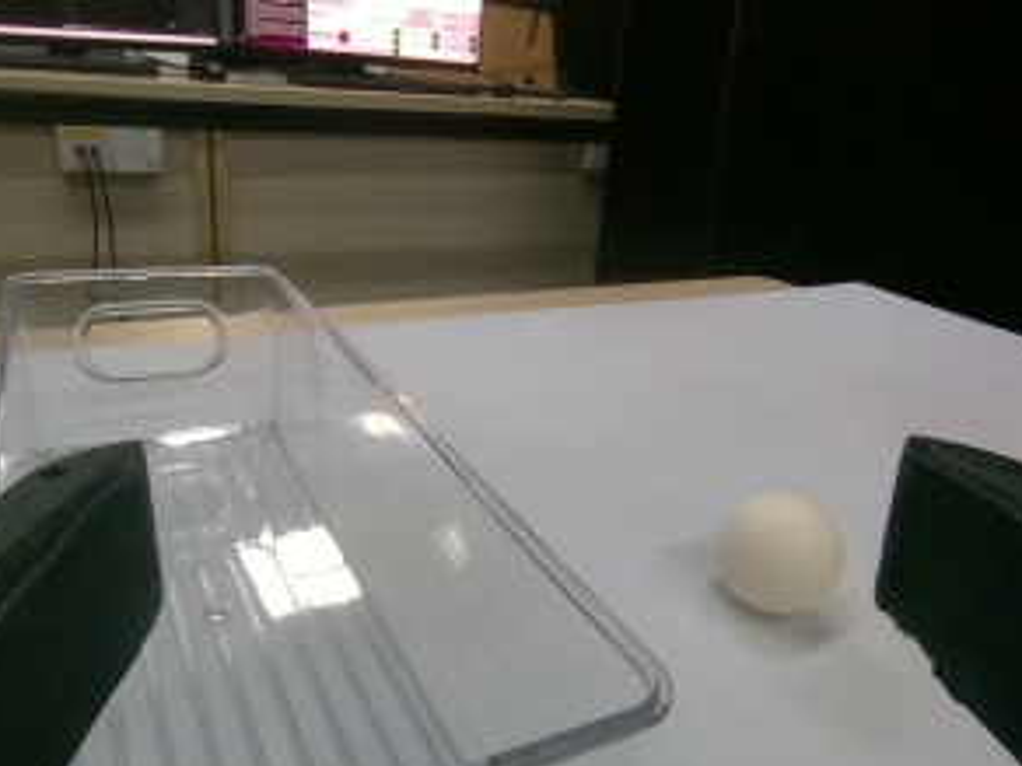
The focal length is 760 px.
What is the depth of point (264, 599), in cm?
23.5
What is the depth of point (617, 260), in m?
1.511
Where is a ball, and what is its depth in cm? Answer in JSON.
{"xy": [782, 554], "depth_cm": 23.1}
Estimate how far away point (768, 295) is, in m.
0.615
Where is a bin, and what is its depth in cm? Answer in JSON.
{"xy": [274, 561], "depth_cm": 25.2}
